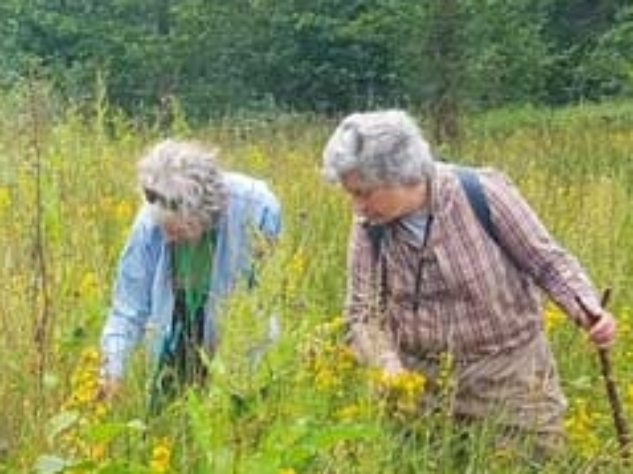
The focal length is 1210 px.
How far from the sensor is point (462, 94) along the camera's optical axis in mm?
12504

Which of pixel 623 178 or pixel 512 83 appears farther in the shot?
pixel 512 83

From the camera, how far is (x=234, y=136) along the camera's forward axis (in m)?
10.2

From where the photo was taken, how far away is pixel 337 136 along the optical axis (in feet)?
10.7

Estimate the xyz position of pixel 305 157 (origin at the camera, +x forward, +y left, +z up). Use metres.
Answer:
(8.36, 0.08, 0.54)

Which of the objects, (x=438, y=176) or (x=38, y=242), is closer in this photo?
(x=38, y=242)

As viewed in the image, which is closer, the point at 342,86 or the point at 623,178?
the point at 623,178

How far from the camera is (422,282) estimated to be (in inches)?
130

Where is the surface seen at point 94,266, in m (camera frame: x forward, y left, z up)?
(4.33, 0.80, -0.10)

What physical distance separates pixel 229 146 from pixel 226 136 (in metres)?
0.85

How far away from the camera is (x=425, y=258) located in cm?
328

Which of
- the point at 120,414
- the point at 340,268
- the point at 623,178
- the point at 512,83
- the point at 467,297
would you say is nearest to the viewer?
the point at 120,414

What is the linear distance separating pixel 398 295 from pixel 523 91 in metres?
10.0

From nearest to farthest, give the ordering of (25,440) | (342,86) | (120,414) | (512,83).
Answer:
(25,440)
(120,414)
(512,83)
(342,86)

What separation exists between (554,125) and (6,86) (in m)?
5.96

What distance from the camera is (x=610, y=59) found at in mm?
11773

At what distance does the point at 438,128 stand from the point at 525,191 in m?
5.82

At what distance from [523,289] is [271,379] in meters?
1.55

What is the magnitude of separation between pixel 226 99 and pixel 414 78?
2873 millimetres

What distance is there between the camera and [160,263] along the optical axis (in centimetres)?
343

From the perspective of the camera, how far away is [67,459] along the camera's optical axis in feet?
6.17

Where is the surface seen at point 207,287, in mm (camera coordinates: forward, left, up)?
(3274, 294, -136)

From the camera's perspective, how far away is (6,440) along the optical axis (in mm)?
2016
